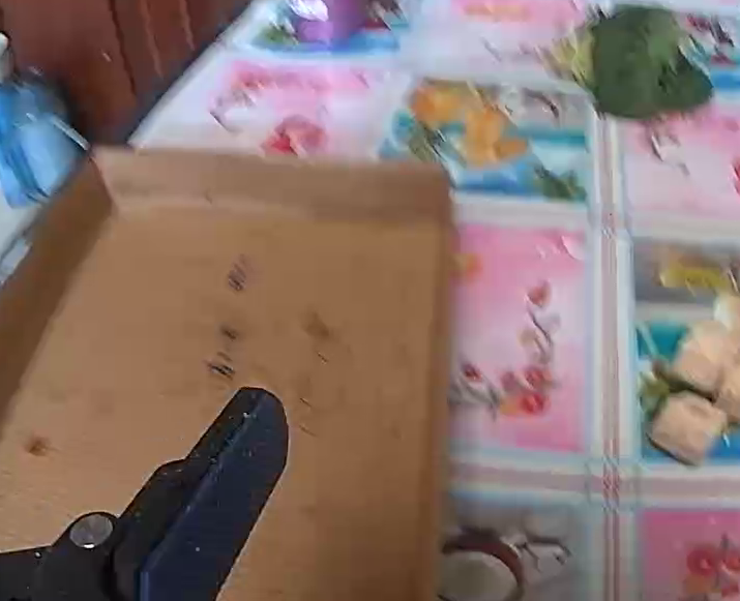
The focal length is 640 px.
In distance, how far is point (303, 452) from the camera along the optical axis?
244 mm

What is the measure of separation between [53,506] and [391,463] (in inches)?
5.70

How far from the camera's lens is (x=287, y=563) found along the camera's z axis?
21.5 centimetres

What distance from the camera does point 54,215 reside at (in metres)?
0.316

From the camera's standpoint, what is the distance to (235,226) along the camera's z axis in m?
0.333

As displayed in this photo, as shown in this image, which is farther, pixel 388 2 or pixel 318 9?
pixel 388 2

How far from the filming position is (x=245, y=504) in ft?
0.339

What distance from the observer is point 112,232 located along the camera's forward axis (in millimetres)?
339

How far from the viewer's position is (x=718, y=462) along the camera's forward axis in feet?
0.719

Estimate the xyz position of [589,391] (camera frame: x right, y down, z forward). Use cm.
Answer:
(8.9, 3.9, 25.2)

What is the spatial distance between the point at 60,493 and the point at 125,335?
83mm

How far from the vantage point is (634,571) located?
0.198 metres

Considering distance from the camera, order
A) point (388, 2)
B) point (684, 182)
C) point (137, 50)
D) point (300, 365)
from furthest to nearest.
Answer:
point (137, 50)
point (388, 2)
point (684, 182)
point (300, 365)

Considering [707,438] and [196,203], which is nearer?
[707,438]

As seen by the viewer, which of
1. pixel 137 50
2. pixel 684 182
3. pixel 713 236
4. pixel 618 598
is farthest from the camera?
pixel 137 50

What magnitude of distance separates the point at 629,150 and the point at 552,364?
0.169 meters

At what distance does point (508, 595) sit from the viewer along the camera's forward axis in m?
0.201

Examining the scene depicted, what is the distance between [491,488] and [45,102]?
154.8 cm

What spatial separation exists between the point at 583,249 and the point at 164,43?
1426 mm

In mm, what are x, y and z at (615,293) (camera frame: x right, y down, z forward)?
(114, -2, 283)

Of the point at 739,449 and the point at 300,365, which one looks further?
the point at 300,365

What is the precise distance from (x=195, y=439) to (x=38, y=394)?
8.8 cm

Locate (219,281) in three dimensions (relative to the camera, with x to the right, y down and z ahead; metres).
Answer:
(-0.074, -0.007, 0.307)
